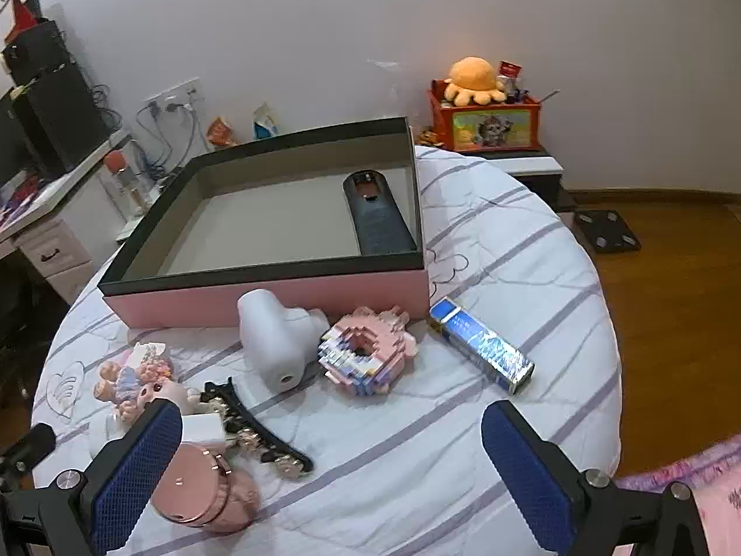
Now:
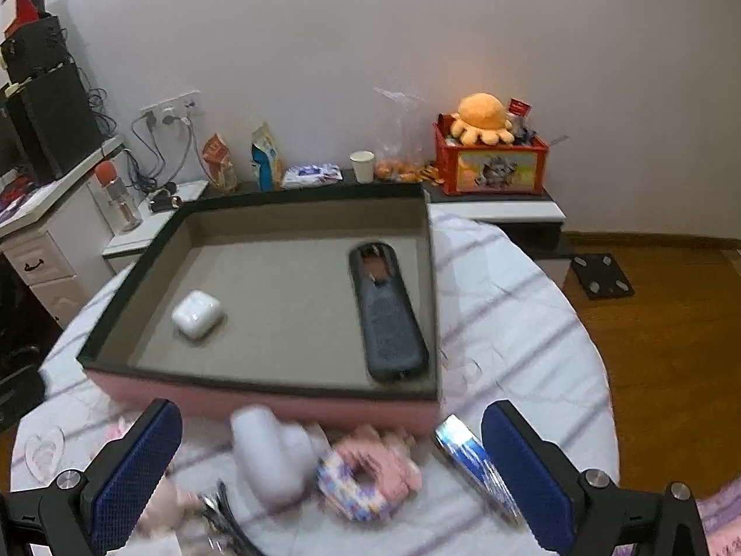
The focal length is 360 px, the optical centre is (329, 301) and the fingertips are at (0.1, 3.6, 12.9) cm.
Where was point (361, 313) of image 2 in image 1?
[355, 223]
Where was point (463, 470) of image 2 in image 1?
[458, 344]
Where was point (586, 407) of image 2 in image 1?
[575, 290]
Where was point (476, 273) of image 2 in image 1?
[461, 188]
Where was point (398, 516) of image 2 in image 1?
[398, 388]
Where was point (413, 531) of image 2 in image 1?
[414, 403]
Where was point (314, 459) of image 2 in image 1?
[316, 338]
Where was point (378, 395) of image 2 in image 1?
[371, 263]
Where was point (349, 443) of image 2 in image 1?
[347, 319]
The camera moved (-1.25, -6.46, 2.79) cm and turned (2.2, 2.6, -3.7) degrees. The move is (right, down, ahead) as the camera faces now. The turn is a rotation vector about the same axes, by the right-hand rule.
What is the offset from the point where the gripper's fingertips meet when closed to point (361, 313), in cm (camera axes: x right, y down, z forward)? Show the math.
Match in image 1: (355, 223)
Lens distortion: small
Corrected for the turn = (355, 223) rotated by (-2.2, -2.6, 3.7) degrees = (343, 239)
Shift in y = 239 - 313 = -74 px
Pixels from centre = 239 - 301 = -62 px
Depth = (focal length * move down - pixels from centre * move ahead) / shift = (360 * (-6.46) - (-62) * 2.79) / (-74) = (-2325.6 - (-172.98)) / (-74) = -2152.62 / (-74) = 29.1 cm
Right of the camera = (x - centre x) * depth / focal length = (361 - 329) * 29.1 / 360 = 2.6 cm
Down from the camera = (y - centre y) * depth / focal length = (313 - 301) * 29.1 / 360 = 1.0 cm
Offset = (right, down, depth) - fingertips = (2.6, 1.0, 29.1) - (0.1, 3.6, 12.9) = (2.5, -2.6, 16.2) cm
Between the fingers? no
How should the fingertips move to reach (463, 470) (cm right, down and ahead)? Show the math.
Match in image 1: (458, 344)
Lens distortion: too large to triangulate
Depth by eye ≈ 19.8 cm
Right of the camera ≈ 8.4 cm
Down from the camera ≈ 10.7 cm
Offset = (right, down, depth) - fingertips = (8.4, 10.7, 19.8) - (0.1, 3.6, 12.9) = (8.3, 7.1, 6.9) cm
Between the fingers? no
